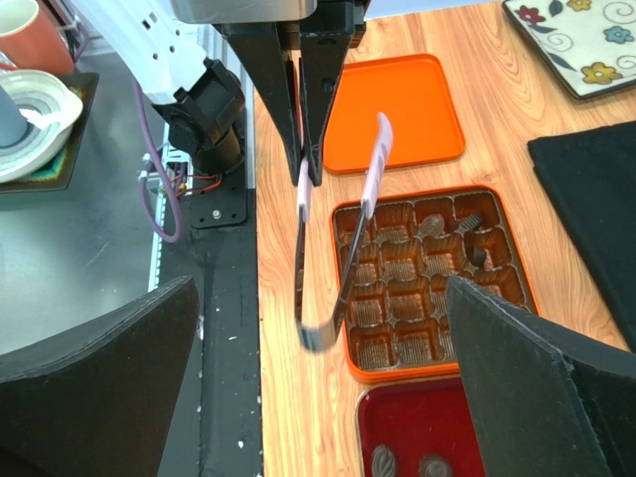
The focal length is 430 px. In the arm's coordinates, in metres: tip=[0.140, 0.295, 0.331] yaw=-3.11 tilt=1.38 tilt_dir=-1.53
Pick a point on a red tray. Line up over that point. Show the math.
Red tray: pixel (415, 419)
Going straight down, the gripper lands at: (343, 404)
Gap right in the picture ≈ 0.070 m
Gap up in the picture ≈ -0.015 m
Picture right, in the arm's axes = (cos(yaw), sin(yaw)) = (cos(-3.11), sin(-3.11)) = (-1.000, -0.032)
Picture up, in the arm's axes = (-sin(yaw), cos(yaw)) = (0.032, -1.000)
Move = gap right * picture right + gap up * picture up = 0.070 * (-1.000, -0.032) + (-0.015) * (0.032, -1.000) = (-0.070, 0.013) m
Target = tip + move = (0.140, 0.295) + (-0.070, 0.013) = (0.070, 0.308) m
Length of the move = sqrt((-0.070)^2 + 0.013^2) = 0.071 m
Already lined up (within 0.02 m)? 0.071 >= 0.02, so no
